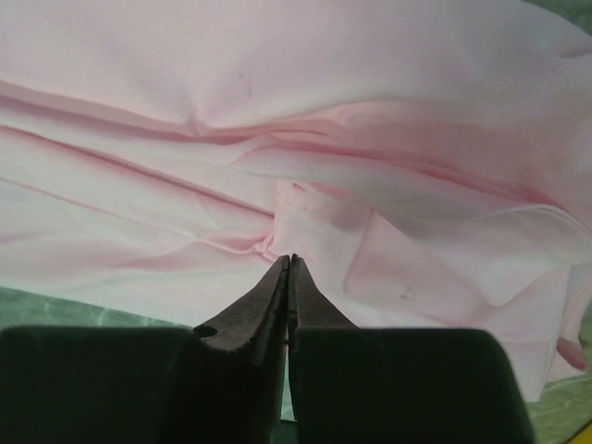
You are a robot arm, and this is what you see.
- Please report the distance between the lens and the point at x=67, y=81.
A: 16.0 cm B: 22.9 cm
- A: 16.0 cm
- What depth does the camera see the point at x=93, y=169 at?
A: 28.7 cm B: 18.6 cm
- B: 18.6 cm
- How far from the camera would you say the point at x=369, y=251 is?
A: 11.3 cm B: 19.5 cm
- B: 19.5 cm
- Tell me the distance from the camera to the point at x=183, y=74.
A: 15.3 cm B: 31.4 cm
- A: 15.3 cm
- Please tell me the depth of the point at x=257, y=99 as seen from the camera.
A: 8.7 cm B: 15.2 cm C: 2.9 cm D: 5.0 cm
- B: 15.2 cm
- What's the as-the-crow-flies distance from the point at x=369, y=251 to the point at x=67, y=81?
A: 16.5 cm B: 8.4 cm C: 4.3 cm D: 2.2 cm
- A: 16.5 cm
- Which is the closer of the two, the point at x=184, y=62 or the point at x=206, y=278?
A: the point at x=206, y=278 B: the point at x=184, y=62
- B: the point at x=184, y=62
